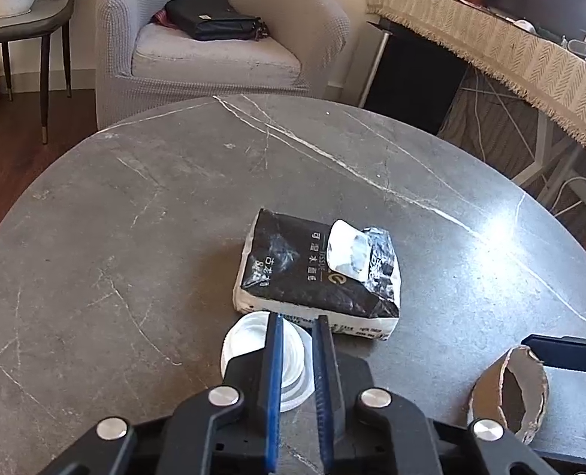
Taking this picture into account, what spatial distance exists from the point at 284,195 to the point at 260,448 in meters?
0.18

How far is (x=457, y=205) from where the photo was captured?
0.937 feet

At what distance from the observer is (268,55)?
38.53 inches

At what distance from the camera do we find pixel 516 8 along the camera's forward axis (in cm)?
113.3

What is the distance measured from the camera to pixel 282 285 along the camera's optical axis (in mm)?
156

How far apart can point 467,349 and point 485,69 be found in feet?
3.44

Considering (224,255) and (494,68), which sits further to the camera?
(494,68)

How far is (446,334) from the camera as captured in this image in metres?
0.18

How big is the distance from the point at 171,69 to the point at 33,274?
87.2 centimetres

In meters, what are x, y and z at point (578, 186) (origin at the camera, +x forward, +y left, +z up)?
(0.894, -0.895, 0.156)

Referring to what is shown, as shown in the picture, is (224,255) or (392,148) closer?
(224,255)

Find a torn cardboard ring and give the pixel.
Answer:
(509, 390)

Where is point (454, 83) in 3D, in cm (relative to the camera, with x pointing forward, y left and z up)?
(149.9, -75.4, 72.0)

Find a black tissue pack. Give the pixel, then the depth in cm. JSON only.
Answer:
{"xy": [317, 270], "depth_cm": 16.2}

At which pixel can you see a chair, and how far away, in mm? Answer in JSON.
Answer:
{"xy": [32, 23], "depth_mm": 758}

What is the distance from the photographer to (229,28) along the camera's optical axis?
1.00 metres

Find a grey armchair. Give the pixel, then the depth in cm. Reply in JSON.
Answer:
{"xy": [219, 63], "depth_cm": 89.9}

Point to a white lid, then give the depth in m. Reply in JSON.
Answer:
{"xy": [293, 356], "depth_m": 0.143}

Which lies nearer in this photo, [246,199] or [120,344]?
[120,344]

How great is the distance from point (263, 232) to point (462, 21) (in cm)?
120.7

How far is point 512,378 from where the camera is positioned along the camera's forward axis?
0.530 ft

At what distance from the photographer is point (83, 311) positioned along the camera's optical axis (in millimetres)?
142
